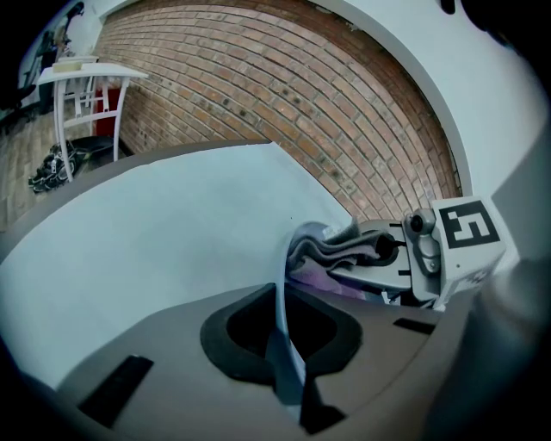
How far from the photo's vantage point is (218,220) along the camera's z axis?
12.7 centimetres

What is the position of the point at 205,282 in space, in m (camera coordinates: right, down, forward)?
(-0.053, 0.048, 0.086)

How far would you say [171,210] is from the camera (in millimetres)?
98

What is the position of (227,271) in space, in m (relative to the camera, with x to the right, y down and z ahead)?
(-0.043, 0.046, 0.107)

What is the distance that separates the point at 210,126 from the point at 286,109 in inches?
14.79

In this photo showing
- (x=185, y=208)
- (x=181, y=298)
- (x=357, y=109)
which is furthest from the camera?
(x=357, y=109)

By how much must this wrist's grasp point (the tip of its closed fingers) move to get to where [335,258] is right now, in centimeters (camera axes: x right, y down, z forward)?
(5.5, -1.2, 1.7)

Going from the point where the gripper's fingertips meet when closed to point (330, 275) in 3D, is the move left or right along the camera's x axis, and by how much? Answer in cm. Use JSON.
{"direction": "right", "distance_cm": 5.1}

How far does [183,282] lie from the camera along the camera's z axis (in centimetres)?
7.6

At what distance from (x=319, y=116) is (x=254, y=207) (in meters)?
0.520

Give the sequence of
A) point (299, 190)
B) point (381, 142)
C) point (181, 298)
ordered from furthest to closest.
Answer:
point (381, 142) → point (299, 190) → point (181, 298)

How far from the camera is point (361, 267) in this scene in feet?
0.416

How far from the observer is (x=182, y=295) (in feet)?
0.230

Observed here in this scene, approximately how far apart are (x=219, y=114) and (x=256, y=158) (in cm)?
45.7

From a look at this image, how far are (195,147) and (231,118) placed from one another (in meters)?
0.487

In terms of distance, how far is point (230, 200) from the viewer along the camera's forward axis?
15.6 cm

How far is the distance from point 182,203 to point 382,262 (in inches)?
8.34

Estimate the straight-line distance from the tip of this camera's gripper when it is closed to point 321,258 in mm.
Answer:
46

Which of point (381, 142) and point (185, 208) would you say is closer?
point (185, 208)

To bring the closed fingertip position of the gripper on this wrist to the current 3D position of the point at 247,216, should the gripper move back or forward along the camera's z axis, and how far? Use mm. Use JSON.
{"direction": "forward", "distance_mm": 49}

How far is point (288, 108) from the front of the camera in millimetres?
440

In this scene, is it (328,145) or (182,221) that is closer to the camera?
(182,221)

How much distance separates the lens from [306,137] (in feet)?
1.611

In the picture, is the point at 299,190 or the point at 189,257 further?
the point at 299,190

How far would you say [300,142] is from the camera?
1.664 ft

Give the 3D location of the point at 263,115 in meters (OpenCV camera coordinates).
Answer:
(-0.052, -0.446, 0.471)

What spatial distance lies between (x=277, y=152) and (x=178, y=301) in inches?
20.29
